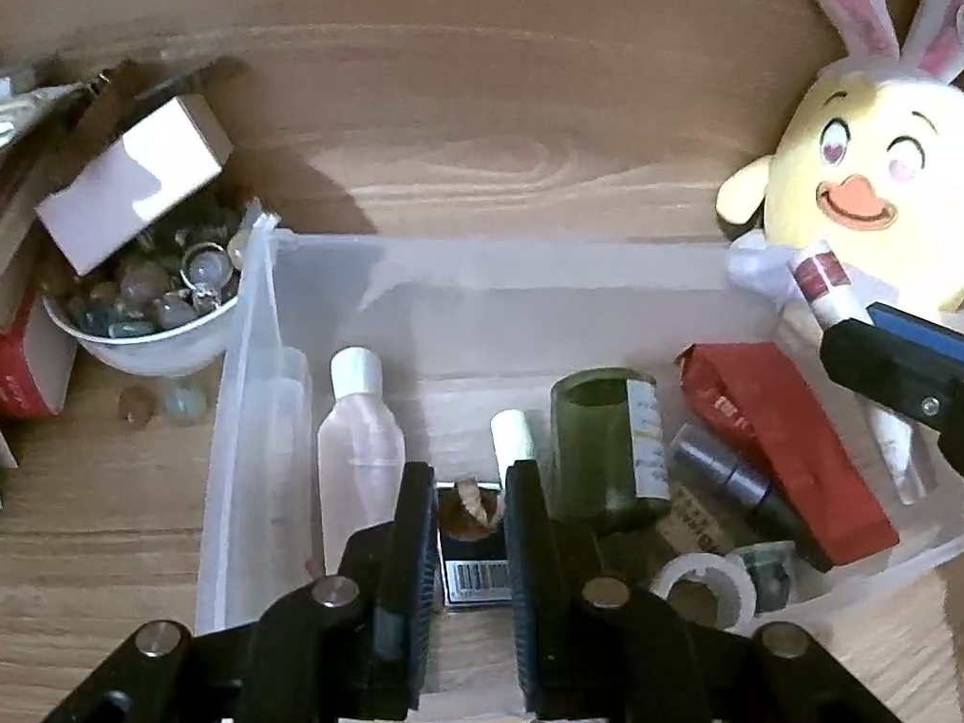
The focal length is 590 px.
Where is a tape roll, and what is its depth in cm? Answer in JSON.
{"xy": [703, 584], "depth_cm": 17.5}
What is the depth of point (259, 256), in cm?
19.0
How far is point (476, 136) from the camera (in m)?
0.293
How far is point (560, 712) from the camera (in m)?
0.066
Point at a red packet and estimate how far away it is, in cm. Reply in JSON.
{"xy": [779, 451], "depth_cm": 21.1}
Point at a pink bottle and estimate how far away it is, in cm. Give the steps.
Pixel: (361, 447)
Opposite edges: (317, 460), (406, 460)
Apparent size = 406 − 317 = 89 px
Real size ≈ 3.3 cm
Depth = focal length × real size / apparent size = 590 × 3.3 / 89 = 21.9 cm
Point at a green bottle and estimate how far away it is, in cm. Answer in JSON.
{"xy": [608, 447], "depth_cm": 18.9}
